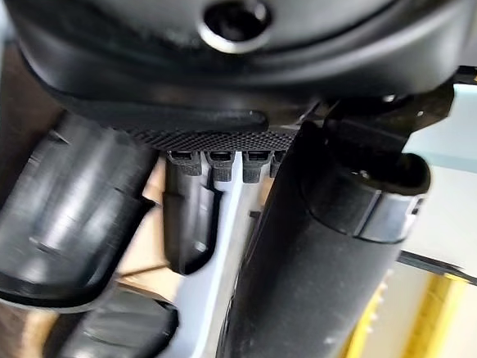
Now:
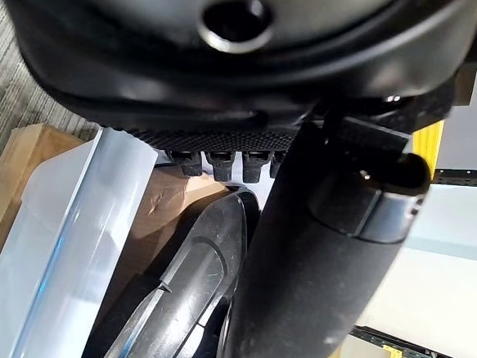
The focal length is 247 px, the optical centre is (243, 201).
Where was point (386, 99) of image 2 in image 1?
on the gripper
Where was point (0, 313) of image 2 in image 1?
out of view
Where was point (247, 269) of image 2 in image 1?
on the gripper
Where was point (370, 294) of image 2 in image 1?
on the gripper
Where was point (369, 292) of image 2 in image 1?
on the gripper
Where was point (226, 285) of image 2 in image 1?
[139, 160]
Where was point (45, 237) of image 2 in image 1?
out of view
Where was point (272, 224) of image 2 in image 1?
on the gripper
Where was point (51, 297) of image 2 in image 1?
out of view
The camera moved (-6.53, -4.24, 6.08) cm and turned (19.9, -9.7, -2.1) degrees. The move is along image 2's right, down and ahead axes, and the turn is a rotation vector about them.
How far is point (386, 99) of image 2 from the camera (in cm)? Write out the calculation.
Same point in image 1: it moves with the camera, so can't triangulate
Depth ≈ 5.2 cm
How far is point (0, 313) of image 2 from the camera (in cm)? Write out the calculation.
Same point in image 1: out of view, so can't triangulate
Depth ≈ 19.3 cm
